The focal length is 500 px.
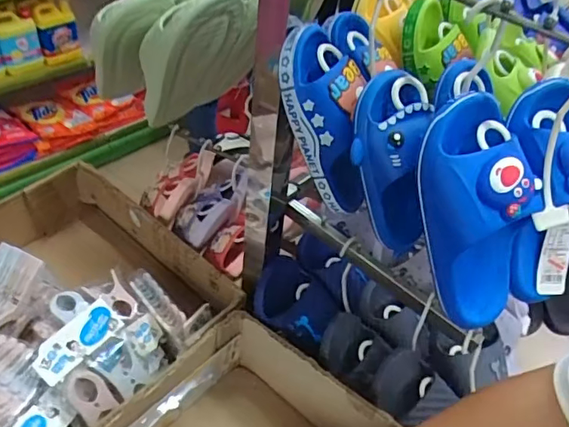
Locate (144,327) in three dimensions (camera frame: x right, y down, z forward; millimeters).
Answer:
(-201, 163, 719)

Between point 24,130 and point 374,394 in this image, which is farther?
point 24,130

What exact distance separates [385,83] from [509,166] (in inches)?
5.12

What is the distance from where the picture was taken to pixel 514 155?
0.422 m

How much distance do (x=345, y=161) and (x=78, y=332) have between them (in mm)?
429

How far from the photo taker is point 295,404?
723 mm

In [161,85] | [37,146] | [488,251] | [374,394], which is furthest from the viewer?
[37,146]

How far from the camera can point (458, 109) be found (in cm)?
42.4

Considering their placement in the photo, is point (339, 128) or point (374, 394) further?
point (374, 394)

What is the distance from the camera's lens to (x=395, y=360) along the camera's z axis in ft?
2.077

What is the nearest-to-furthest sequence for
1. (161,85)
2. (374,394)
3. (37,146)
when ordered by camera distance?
(374,394) < (161,85) < (37,146)

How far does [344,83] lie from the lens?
0.472 meters

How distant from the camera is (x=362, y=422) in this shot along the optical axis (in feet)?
1.991

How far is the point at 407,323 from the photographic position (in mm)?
692

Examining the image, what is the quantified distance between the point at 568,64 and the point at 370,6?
0.768ft

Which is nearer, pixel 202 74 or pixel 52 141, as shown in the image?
pixel 202 74

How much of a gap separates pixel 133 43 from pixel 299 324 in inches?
17.99

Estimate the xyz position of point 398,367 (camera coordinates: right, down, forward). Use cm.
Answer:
(14.5, 19.6, 63.4)

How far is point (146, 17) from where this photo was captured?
0.677m

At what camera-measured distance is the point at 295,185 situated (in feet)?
2.267

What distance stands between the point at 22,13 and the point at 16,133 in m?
0.488

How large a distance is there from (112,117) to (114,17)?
180.5cm

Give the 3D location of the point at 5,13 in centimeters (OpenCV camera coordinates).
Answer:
(-106.6, -76.6, 191.4)
